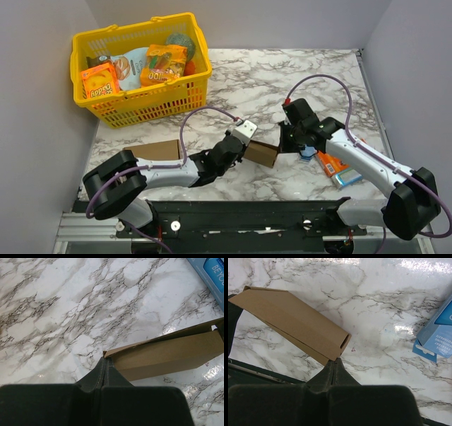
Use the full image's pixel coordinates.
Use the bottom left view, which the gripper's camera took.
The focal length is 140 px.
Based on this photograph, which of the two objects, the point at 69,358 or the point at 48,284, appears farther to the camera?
the point at 48,284

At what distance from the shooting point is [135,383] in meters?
0.222

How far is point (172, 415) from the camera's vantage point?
29mm

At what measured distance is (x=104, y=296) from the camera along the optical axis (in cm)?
27.6

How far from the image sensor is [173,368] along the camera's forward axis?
176mm

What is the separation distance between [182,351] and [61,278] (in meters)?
0.289

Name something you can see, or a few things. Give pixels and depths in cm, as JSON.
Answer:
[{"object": "table", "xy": [70, 310], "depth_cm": 27.5}, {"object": "paper box", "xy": [168, 354], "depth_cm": 14.3}]

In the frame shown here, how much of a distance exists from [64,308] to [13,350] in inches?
5.02

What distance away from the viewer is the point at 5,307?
29.4cm

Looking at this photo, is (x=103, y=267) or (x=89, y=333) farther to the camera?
(x=103, y=267)

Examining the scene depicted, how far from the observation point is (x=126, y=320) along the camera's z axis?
0.838 ft

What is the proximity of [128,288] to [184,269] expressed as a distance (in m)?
0.121

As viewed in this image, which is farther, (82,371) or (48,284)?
(48,284)

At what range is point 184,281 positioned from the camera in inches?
10.53

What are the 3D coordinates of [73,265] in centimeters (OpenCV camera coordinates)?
(-9.1, -17.8, 31.0)

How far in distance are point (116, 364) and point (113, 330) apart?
0.387 feet

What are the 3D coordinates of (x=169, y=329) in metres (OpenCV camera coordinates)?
(0.099, -0.025, 0.242)

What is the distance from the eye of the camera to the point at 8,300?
299mm
